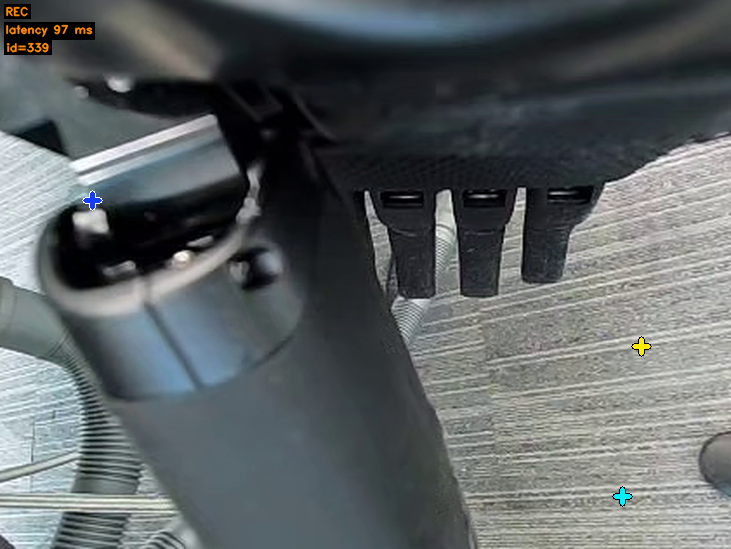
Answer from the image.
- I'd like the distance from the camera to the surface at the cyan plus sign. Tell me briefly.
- Roughly 524 millimeters from the viewpoint.
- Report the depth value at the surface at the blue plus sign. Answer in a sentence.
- Its depth is about 60 millimeters.
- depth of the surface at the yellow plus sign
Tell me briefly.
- Approximately 548 millimeters.
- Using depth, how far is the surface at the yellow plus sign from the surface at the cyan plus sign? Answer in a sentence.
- It comes to 168 millimeters.
